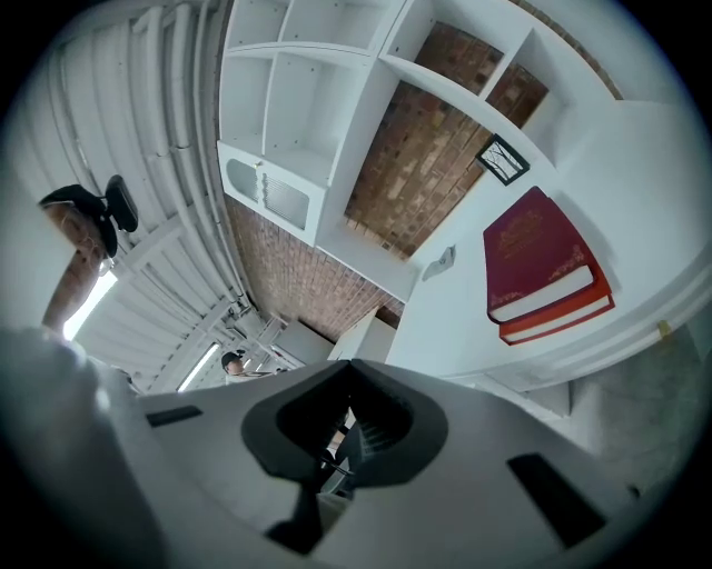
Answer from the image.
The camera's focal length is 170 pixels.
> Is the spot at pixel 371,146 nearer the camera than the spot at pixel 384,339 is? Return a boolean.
true
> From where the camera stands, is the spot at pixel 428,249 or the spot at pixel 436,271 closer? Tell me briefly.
The spot at pixel 436,271, by the look of it.
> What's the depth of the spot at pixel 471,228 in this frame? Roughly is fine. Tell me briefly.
Depth: 547 millimetres.
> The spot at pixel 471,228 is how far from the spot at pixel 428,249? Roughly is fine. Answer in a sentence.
They're about 237 millimetres apart.
